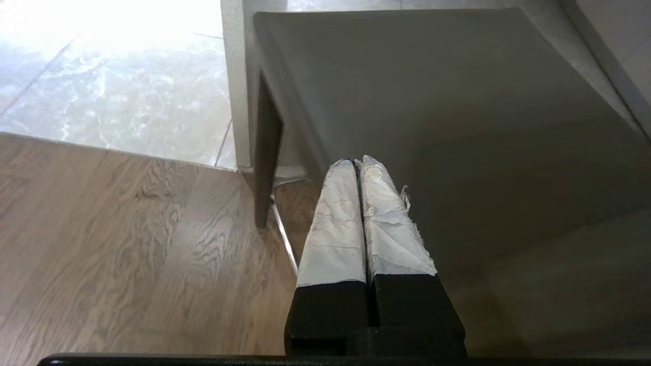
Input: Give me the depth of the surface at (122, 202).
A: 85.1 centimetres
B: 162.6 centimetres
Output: A
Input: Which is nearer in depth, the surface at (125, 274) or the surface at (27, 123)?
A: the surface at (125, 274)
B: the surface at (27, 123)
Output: A
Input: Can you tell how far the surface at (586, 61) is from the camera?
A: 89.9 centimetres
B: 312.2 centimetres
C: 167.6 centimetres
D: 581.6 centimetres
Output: C
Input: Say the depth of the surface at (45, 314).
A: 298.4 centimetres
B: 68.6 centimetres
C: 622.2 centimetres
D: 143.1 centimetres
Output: B
